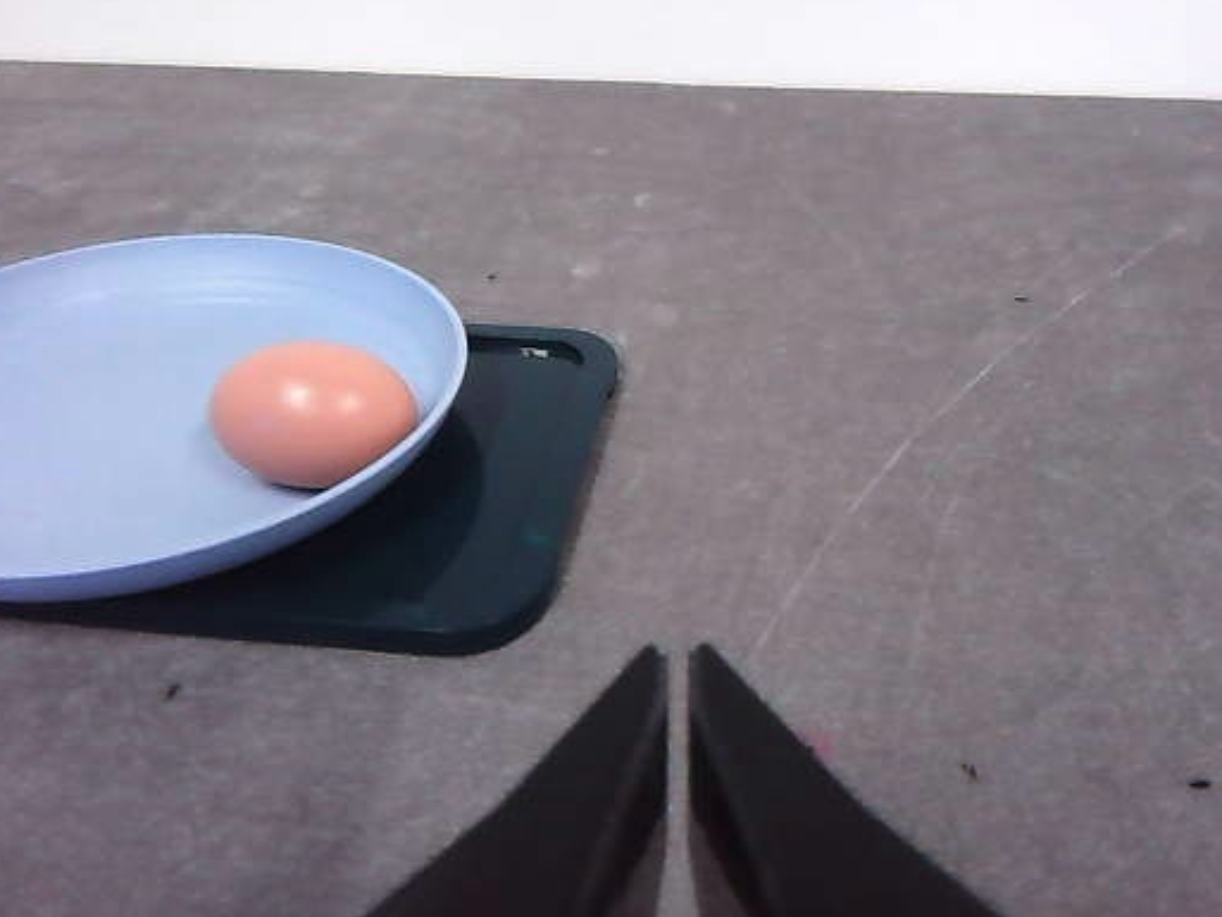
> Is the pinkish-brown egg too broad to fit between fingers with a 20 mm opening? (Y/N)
Y.
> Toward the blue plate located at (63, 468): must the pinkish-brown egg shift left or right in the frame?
left
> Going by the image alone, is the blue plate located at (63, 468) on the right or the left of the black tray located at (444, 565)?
left
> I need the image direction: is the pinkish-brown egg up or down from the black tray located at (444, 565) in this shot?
up
